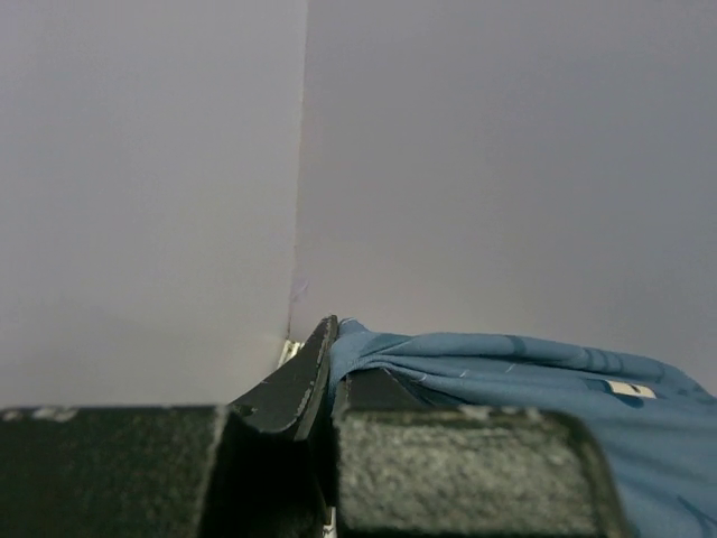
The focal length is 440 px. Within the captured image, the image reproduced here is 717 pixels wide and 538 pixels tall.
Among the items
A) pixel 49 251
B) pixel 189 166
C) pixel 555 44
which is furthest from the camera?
pixel 555 44

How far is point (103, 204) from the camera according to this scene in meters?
0.288

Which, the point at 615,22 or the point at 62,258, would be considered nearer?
the point at 62,258

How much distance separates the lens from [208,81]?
1.238 feet

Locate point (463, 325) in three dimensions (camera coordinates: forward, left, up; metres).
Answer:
(0.783, -0.190, -0.091)

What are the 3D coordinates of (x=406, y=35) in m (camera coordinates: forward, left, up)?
(0.501, -0.057, 0.273)

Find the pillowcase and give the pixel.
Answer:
(527,376)

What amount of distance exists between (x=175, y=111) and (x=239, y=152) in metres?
0.114

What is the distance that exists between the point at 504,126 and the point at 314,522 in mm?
558

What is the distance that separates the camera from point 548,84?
0.509 m

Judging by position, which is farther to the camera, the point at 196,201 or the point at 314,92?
the point at 314,92

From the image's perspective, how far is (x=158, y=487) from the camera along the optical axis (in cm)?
3.0

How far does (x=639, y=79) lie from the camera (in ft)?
1.604

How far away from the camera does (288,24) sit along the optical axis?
0.496 m

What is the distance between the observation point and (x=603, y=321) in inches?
28.65

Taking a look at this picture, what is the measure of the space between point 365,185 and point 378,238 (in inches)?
3.65

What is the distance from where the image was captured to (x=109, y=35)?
27.1cm

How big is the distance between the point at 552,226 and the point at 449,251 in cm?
15.1
